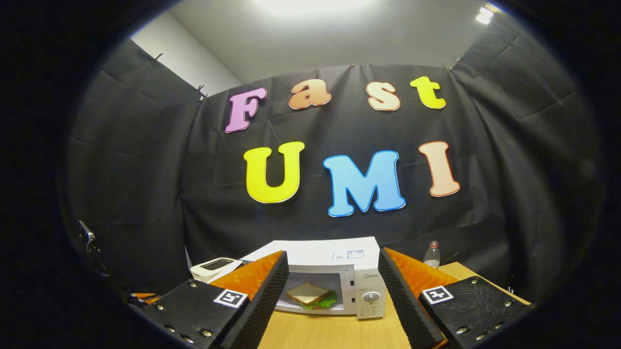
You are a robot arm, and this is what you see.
In this picture, how far from the camera is the spot at pixel (357, 286), in millimetres?

342 mm

In this picture, how far from the camera is the spot at pixel (369, 56), in millimetres?

1695 mm

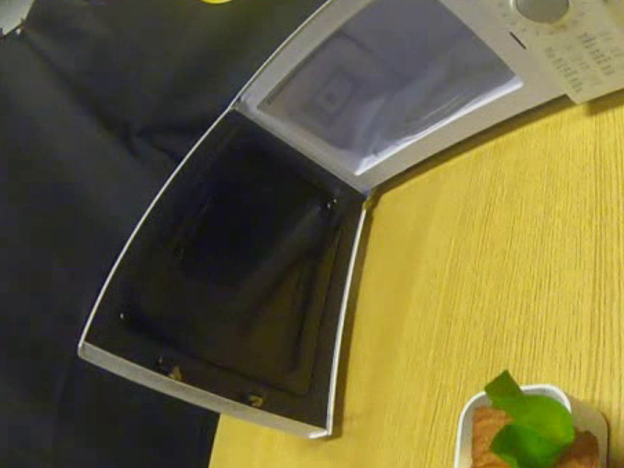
In this picture, how far from the camera is the spot at pixel (344, 68), in millimetres?

460 mm

In this picture, how far from the camera is the spot at pixel (341, 407), in millimetres?

385 mm

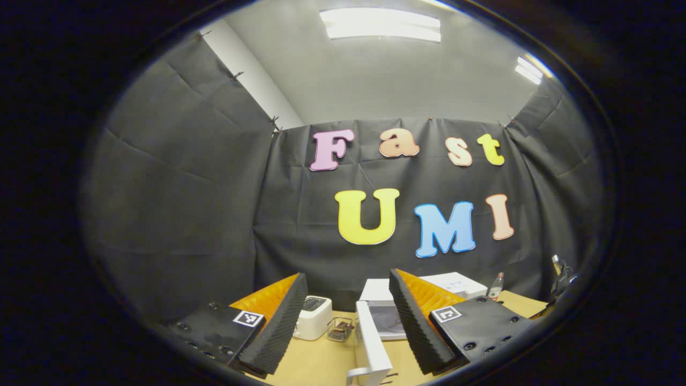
In this picture, how far from the camera is the spot at pixel (389, 154), in millimetres?

1037 mm

In this picture, how far from the camera is the spot at pixel (277, 293), in millimetres?

102 mm

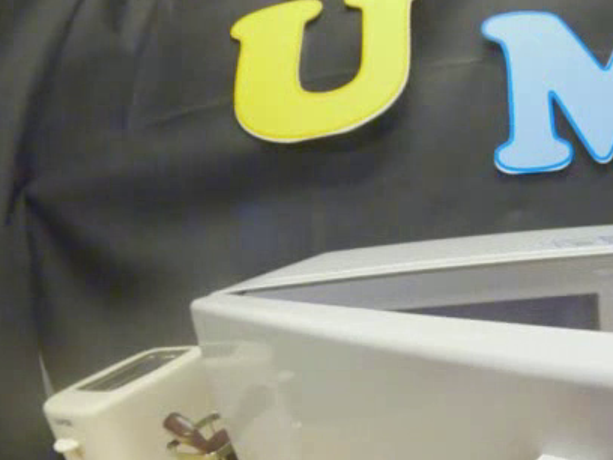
In this picture, how far from the camera is the spot at pixel (607, 29), in millimetres?

625 mm

In this picture, how far from the camera is the spot at pixel (239, 116), in millimetres?

800 mm

